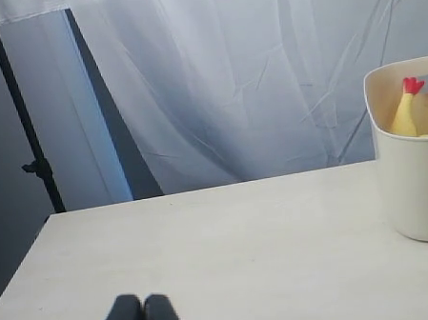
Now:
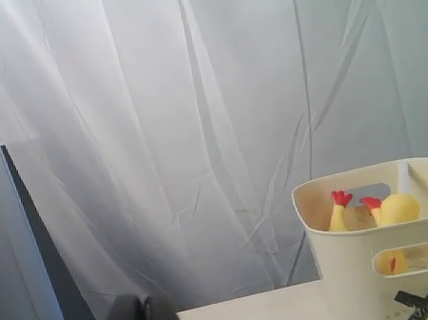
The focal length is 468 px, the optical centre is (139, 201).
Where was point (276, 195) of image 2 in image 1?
[345, 71]
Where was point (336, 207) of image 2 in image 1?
[405, 95]
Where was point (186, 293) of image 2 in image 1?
[241, 160]
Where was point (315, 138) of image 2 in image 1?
[396, 12]
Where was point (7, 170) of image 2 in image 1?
[70, 33]
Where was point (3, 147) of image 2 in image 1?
[67, 10]
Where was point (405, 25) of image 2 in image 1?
out of view
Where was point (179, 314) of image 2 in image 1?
[238, 185]
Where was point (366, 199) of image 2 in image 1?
out of view
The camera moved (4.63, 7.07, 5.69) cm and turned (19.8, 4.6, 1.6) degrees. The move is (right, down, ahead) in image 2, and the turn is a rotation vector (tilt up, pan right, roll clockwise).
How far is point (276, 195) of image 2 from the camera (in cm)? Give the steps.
Same point in image 1: (345, 71)
Lens distortion: small
With the camera's turn undone = (345, 71) rotated by (-19.8, -4.6, -1.6) degrees = (294, 233)
Parallax in y = 233 - 195 = 38 px
Pixels from centre = 233 - 201 = 32 px
Depth = (focal length * move down - pixels from centre * move ahead) / parallax = (468 * 7.07 - 32 * 5.69) / 38 = (3308.76 - 182.08) / 38 = 3126.68 / 38 = 82.3 cm
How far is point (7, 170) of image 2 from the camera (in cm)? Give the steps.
Same point in image 1: (70, 33)
Lens distortion: small
With the camera's turn undone = (70, 33) rotated by (-19.8, -4.6, -1.6) degrees = (34, 203)
Parallax in y = 203 - 170 = 33 px
Pixels from centre = 203 - 201 = 2 px
Depth = (focal length * move down - pixels from centre * move ahead) / parallax = (468 * 7.07 - 2 * 5.69) / 33 = (3308.76 - 11.38) / 33 = 3297.38 / 33 = 99.9 cm
